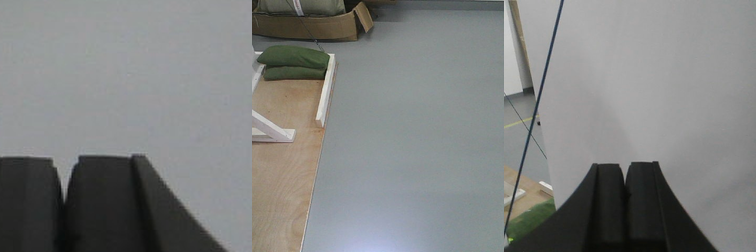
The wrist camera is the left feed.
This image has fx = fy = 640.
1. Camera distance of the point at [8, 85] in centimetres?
150 centimetres
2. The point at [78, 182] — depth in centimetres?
13 centimetres
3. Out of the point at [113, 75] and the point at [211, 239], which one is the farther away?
The point at [113, 75]
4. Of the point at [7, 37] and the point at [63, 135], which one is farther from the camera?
The point at [7, 37]
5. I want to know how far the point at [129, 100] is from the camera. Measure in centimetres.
148 centimetres
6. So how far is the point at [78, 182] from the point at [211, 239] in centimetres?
3 centimetres
